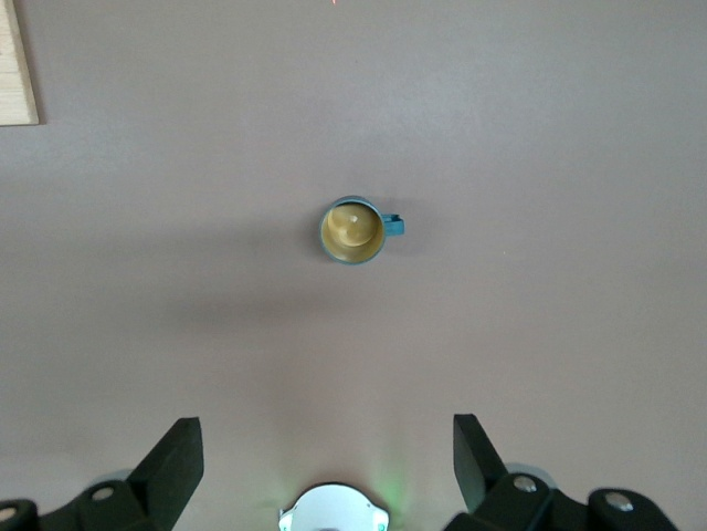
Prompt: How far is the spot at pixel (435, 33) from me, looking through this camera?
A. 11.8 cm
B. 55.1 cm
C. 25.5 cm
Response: B

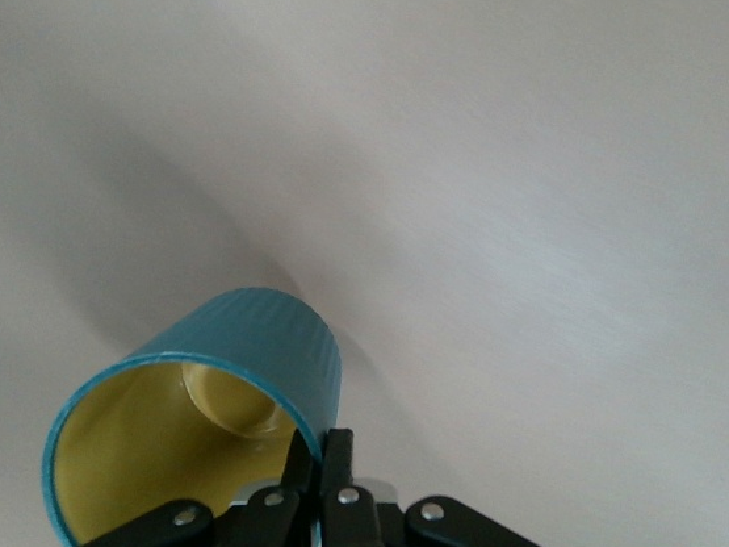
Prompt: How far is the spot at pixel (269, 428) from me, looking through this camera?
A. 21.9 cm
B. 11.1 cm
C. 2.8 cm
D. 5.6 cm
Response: A

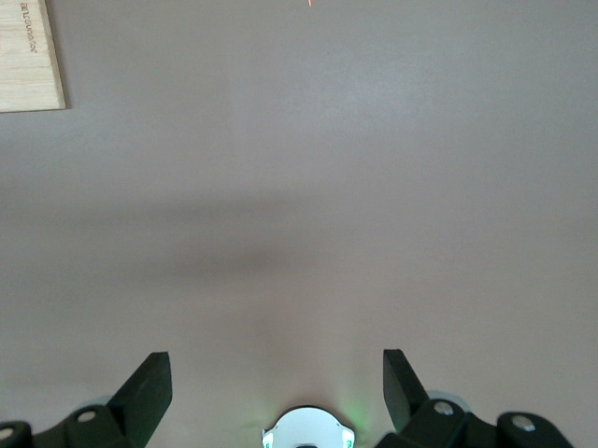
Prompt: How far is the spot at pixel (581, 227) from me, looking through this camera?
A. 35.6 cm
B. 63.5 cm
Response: B

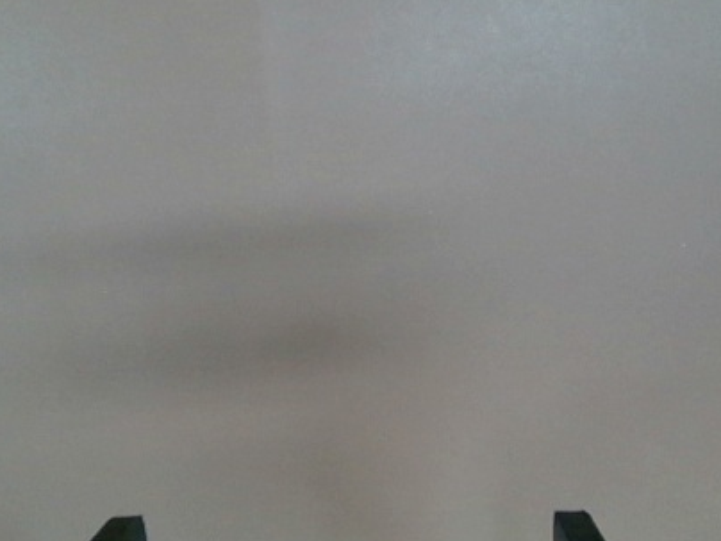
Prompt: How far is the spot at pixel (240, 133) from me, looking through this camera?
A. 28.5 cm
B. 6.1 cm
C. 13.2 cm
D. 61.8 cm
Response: D

